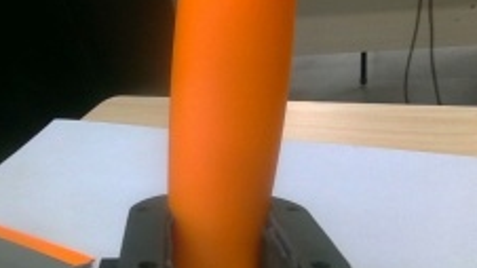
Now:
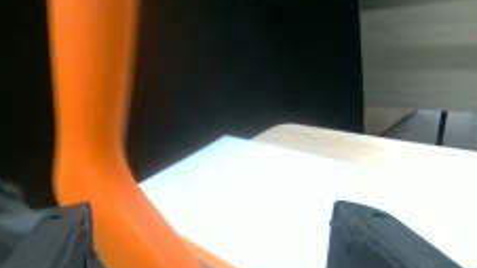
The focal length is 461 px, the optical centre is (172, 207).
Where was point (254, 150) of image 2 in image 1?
[86, 131]
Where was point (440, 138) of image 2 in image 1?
hidden
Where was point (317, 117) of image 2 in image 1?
[145, 81]
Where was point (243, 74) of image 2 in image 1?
[64, 49]
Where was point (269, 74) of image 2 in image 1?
[89, 45]
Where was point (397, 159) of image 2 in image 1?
hidden
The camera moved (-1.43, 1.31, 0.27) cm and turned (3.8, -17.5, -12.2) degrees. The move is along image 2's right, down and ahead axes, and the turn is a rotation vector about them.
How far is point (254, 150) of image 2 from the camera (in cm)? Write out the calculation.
In image 1: (86, 131)
Lens distortion: small
Without the rotation = (86, 131) rotated by (-3.8, 17.5, 12.2) degrees = (242, 161)
Disparity in x = 242 - 254 = -12 px
Pixels from centre = 242 - 172 = 70 px
Depth = (focal length * move right - pixels from centre * move ahead) / disparity = (461 * (-1.43) - 70 * 0.27) / (-12) = (-659.23 - 18.9) / (-12) = -678.13 / (-12) = 56.5 cm
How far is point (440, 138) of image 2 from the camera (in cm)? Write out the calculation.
In image 1: hidden, so can't triangulate
Depth: about 167.6 cm
